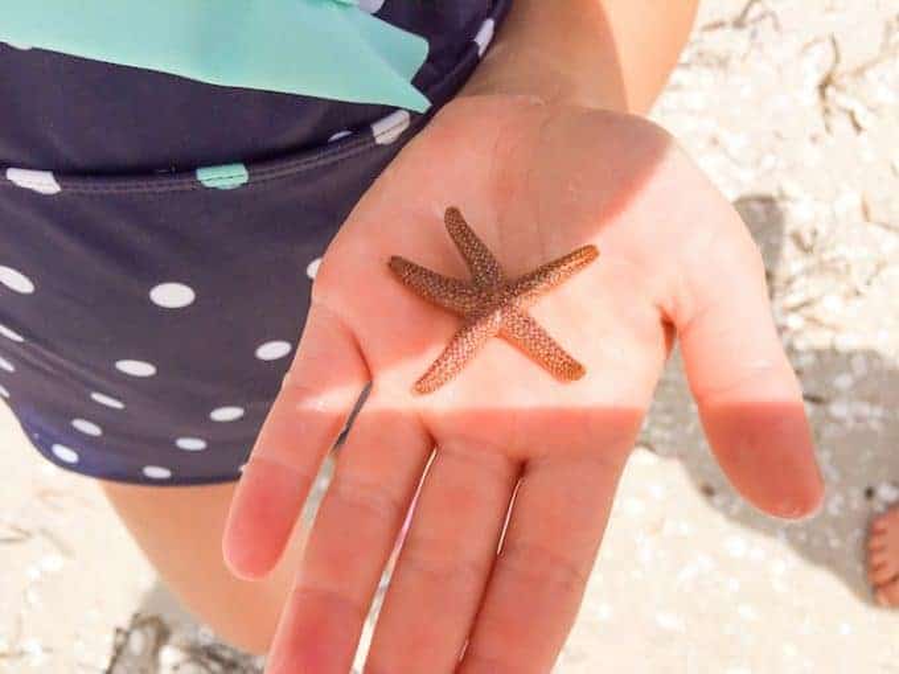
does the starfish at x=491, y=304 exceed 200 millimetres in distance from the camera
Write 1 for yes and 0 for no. 1
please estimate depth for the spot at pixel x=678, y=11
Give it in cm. around 38.0 centimetres
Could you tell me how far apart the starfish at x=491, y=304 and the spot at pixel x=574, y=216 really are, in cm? around 3.2 centimetres
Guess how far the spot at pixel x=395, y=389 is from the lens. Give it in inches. around 11.8 inches
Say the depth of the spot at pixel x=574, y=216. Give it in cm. around 31.1 centimetres
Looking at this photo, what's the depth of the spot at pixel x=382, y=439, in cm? around 29.3 centimetres
